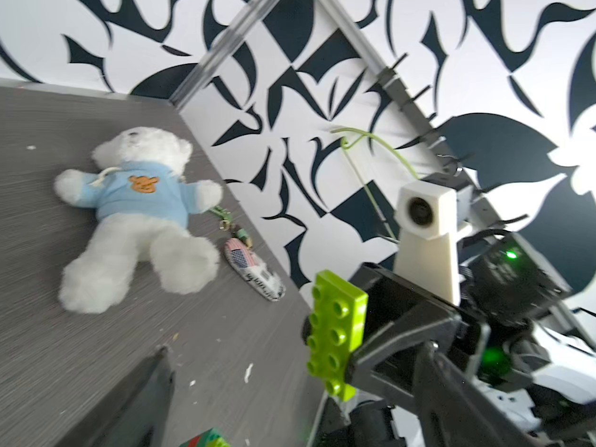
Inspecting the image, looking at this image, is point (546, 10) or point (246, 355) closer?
point (246, 355)

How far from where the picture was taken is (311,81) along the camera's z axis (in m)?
0.788

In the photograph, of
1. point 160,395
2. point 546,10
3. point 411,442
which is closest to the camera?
point 160,395

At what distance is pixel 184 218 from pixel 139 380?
0.424m

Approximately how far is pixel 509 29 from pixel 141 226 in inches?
30.98

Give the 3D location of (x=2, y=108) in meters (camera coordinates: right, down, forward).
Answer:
(-0.432, -0.157, 0.437)

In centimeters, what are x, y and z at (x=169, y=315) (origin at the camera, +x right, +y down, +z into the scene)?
(-19.3, 12.8, 48.3)

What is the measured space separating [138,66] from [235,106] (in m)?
0.261

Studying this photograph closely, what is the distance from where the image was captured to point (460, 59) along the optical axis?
26.93 inches

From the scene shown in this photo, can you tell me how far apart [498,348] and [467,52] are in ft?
2.030

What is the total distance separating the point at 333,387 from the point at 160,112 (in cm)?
75.8

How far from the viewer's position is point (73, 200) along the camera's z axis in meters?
0.421

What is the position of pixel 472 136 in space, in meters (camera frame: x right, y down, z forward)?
(0.389, -0.185, 0.714)

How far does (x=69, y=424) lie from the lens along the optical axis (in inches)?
12.94

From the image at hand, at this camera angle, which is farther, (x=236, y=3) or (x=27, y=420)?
(x=236, y=3)

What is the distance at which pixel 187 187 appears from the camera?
49.0cm

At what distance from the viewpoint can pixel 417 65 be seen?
27.97 inches

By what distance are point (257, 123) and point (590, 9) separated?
73.2 cm

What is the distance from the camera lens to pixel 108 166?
1.605 feet

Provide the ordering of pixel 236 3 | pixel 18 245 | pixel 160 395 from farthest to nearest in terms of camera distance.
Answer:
pixel 236 3 → pixel 18 245 → pixel 160 395

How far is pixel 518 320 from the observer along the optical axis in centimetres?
26.3

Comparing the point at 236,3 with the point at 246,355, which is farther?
the point at 236,3

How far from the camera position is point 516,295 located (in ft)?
0.838
